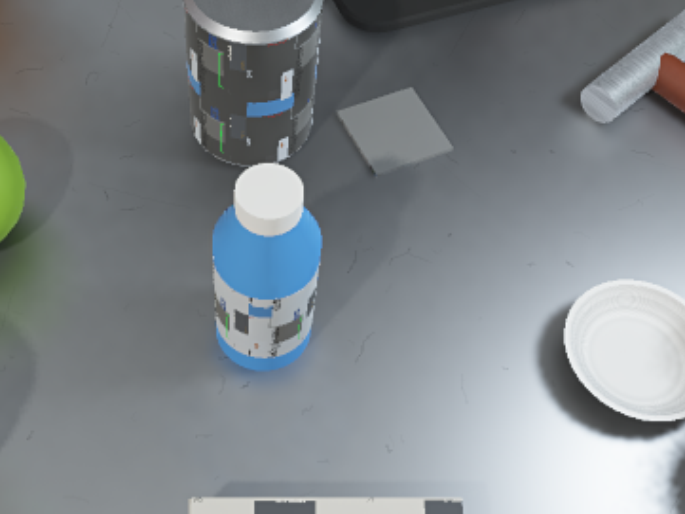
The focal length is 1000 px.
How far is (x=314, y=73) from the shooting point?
557 mm

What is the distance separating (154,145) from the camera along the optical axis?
59.6cm

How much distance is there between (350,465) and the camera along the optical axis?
49.8 cm

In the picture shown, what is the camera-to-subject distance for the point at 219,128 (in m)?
0.565

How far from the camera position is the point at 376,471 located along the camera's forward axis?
0.498m
